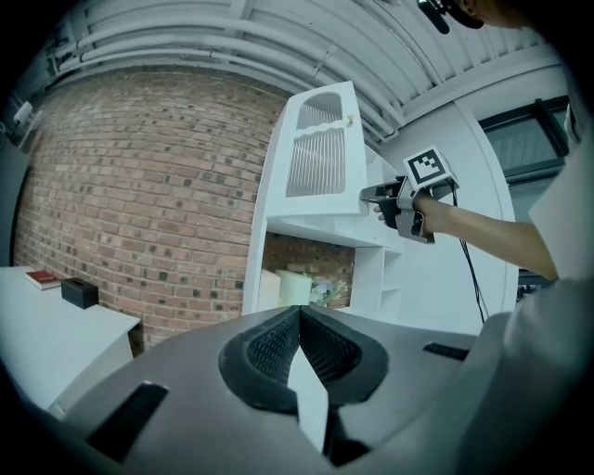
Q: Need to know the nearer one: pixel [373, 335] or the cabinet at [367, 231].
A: Going with pixel [373, 335].
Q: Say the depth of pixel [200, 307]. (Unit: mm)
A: Roughly 557 millimetres.
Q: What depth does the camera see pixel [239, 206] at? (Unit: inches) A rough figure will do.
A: It's about 27 inches away.
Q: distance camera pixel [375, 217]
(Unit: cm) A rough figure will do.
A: Around 82 centimetres.
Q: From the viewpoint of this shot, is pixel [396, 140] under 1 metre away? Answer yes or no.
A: no
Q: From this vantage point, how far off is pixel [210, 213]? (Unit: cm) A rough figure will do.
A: About 62 centimetres from the camera.
